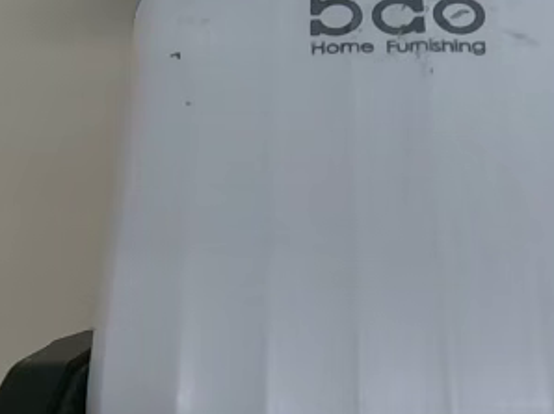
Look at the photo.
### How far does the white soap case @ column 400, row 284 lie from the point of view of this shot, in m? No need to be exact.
0.07 metres

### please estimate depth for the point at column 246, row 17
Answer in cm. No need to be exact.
9 centimetres

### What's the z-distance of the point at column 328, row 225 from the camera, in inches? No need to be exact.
3 inches

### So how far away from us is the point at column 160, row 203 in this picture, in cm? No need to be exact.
7 centimetres

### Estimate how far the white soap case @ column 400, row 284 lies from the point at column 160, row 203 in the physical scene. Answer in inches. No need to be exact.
1 inch

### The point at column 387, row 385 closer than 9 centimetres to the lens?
Yes

